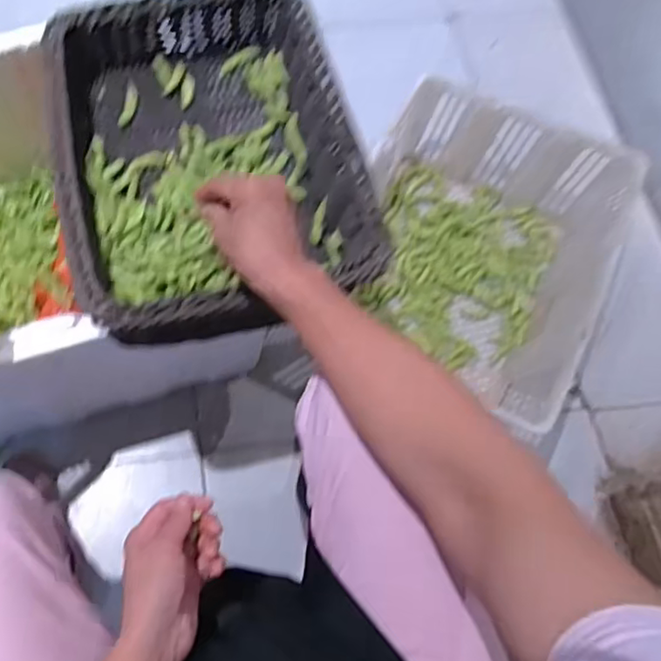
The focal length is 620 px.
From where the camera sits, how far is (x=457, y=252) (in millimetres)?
1084

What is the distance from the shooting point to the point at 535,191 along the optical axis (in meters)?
1.108

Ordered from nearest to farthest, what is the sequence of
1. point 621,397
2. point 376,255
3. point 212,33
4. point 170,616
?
point 170,616 → point 376,255 → point 212,33 → point 621,397

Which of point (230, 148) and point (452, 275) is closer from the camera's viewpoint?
point (230, 148)

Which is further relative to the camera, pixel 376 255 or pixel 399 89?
pixel 399 89

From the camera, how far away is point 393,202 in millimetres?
1105

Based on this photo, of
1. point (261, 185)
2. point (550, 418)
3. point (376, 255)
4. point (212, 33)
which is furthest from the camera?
point (550, 418)

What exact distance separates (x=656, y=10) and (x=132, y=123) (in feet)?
4.579

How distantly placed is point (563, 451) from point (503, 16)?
807 mm

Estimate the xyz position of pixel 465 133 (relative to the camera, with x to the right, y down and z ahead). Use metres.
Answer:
(0.206, -0.321, 1.083)

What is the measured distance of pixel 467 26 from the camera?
1.249 metres

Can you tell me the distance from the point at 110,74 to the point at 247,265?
0.392 meters

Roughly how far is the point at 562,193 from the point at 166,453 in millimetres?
757

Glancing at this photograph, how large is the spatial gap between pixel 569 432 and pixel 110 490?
687 millimetres

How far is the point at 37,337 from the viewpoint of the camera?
0.609 meters

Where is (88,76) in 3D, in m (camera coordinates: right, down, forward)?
(-0.289, -0.302, 0.694)

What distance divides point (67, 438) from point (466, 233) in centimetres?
73.6

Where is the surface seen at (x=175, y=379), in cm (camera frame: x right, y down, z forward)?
(-24.0, 7.6, 91.3)

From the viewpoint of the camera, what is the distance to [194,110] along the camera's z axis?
0.735 meters

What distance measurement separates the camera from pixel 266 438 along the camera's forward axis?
92.5 centimetres

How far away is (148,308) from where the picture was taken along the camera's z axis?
21.30 inches

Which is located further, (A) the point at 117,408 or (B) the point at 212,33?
(A) the point at 117,408

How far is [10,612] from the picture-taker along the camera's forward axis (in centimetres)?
38.7
